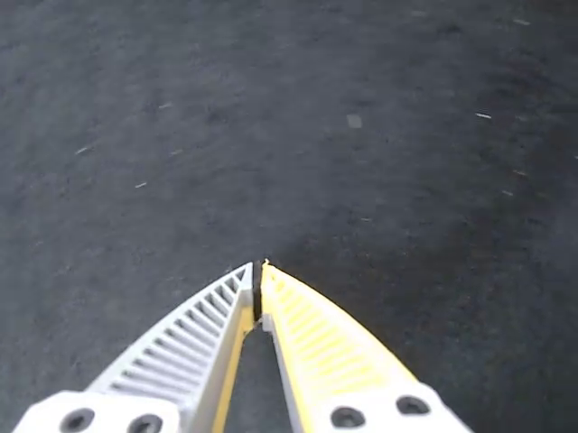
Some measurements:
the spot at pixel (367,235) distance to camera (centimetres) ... 11
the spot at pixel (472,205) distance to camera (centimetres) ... 11
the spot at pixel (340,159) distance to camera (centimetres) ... 11
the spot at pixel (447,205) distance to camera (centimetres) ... 11
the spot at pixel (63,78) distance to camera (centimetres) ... 12
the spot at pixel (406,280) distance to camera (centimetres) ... 11
